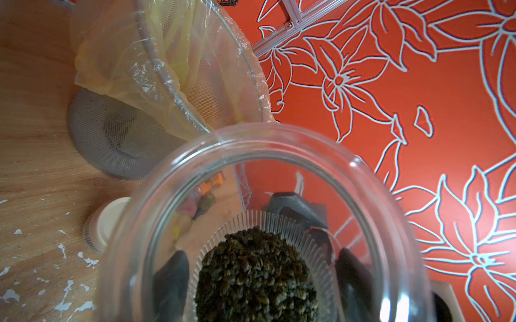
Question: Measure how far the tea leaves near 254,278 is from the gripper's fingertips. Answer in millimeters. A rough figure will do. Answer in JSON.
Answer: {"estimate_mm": 22}

